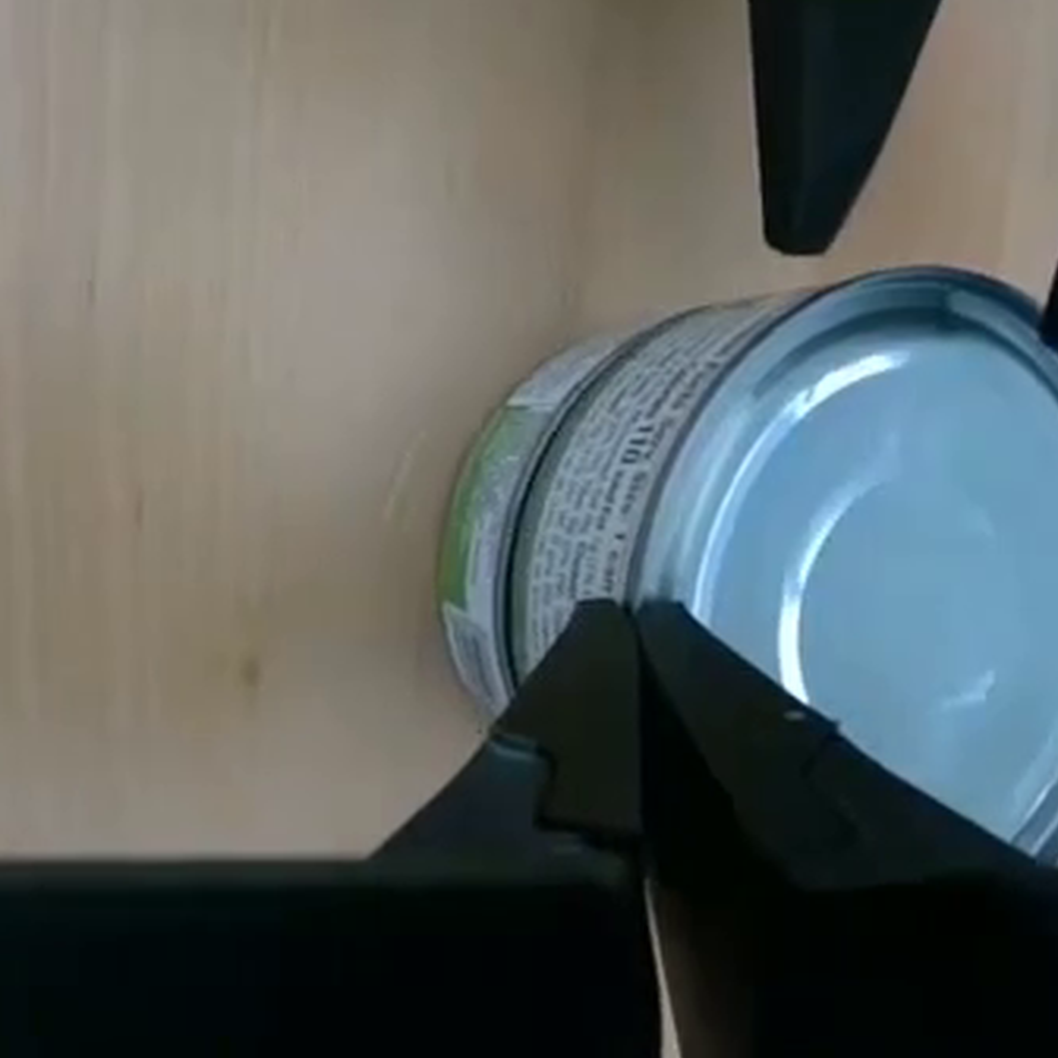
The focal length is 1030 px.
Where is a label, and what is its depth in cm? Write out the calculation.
Position in the image: (606, 464)
Opposite edges: (514, 653), (713, 310)
Apparent size = sqrt((713 - 514)**2 + (653 - 310)**2) = 397 px
Actual size ~ 5.2 cm
Depth = focal length * actual size / apparent size = 1030 * 5.2 / 397 = 13.5 cm
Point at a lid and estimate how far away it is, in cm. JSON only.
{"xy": [898, 536], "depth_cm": 12.7}
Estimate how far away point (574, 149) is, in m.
0.176
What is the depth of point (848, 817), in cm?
6.3
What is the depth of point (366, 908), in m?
0.036
